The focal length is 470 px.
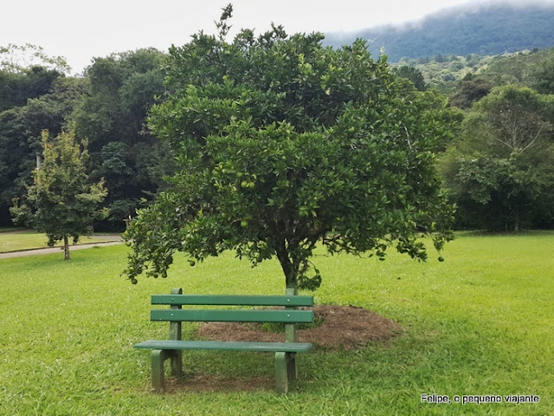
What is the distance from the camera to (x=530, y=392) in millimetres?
4312

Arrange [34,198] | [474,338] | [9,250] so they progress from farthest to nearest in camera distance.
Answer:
1. [9,250]
2. [34,198]
3. [474,338]

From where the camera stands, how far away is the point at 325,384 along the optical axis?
181 inches

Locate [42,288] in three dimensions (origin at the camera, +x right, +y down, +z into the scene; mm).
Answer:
(-5780, 1976, 11516)

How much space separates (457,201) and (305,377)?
24.0 meters

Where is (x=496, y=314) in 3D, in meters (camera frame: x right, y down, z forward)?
(3.51, 1.69, 7.46)

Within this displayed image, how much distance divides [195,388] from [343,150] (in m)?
2.82

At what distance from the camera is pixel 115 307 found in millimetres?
8859

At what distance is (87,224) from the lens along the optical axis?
18797 millimetres

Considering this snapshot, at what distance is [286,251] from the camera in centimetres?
604

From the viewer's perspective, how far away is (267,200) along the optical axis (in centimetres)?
495

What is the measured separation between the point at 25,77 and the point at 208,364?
5619 cm

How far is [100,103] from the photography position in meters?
43.3

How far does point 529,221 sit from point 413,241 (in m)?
26.3

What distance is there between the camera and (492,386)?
4.45 metres

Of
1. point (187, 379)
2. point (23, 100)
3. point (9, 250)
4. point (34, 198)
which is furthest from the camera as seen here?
point (23, 100)

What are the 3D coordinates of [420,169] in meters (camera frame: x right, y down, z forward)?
(1.67, -0.45, 5.45)

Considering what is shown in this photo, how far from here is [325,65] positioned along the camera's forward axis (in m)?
5.52

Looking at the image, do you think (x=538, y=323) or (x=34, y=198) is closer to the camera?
(x=538, y=323)

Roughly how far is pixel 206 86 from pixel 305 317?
9.02ft

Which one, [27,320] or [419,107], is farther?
[27,320]

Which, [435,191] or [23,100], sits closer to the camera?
[435,191]

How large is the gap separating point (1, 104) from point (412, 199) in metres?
54.8
